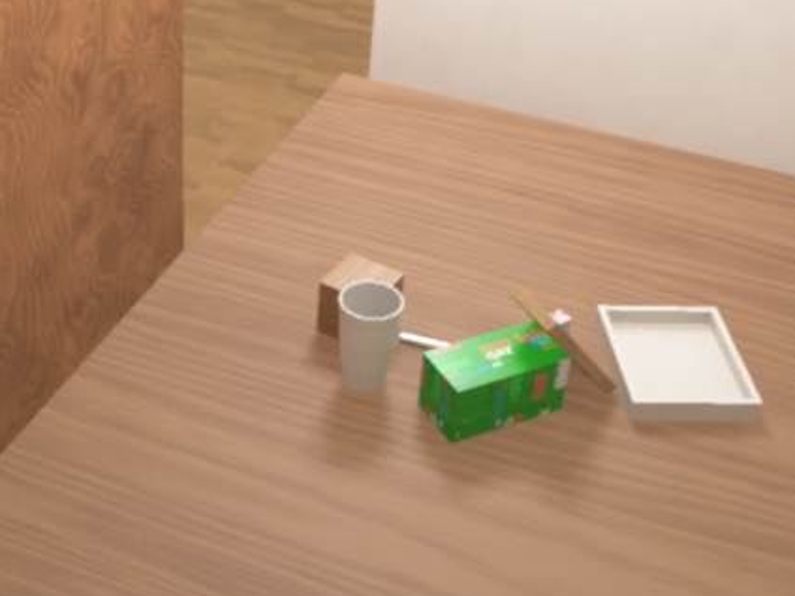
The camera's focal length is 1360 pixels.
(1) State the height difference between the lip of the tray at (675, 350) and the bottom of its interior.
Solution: 0.5 inches
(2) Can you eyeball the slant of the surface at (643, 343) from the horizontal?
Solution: 0 deg
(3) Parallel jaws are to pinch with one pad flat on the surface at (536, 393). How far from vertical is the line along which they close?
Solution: 90 deg
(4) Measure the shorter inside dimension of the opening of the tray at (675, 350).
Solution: 3.4 inches
